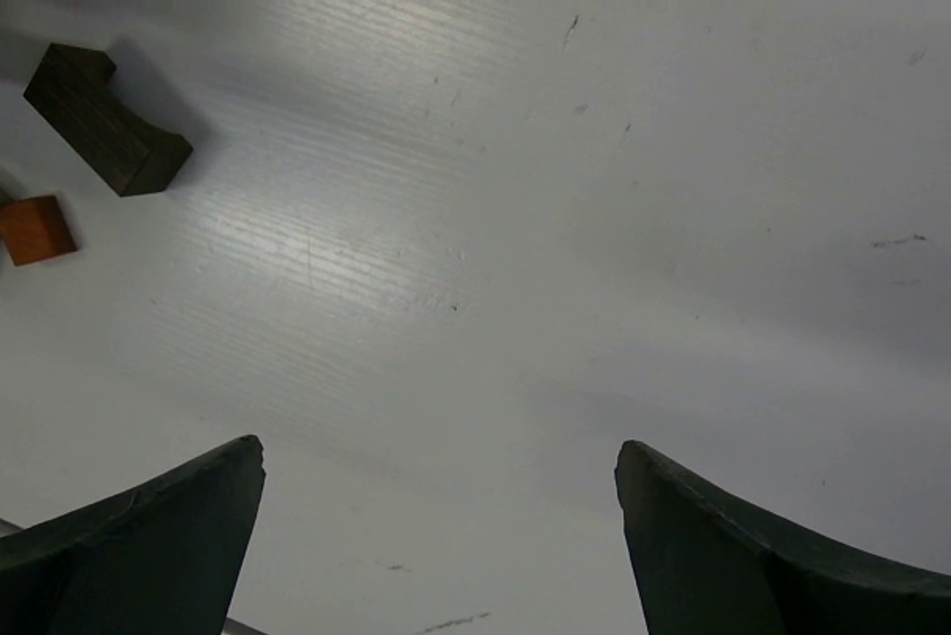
Measured left/right from the fingertips, the small reddish block at (x=35, y=235) sits 21 cm left.
Only counting the approach direction, the small reddish block at (x=35, y=235) is forward of the fingertip plane by 17 cm.
The gripper's remaining advance to be level with the dark brown block at (x=137, y=156) is 16 cm.
To bring the tool in line with the dark brown block at (x=137, y=156), nudge it left.
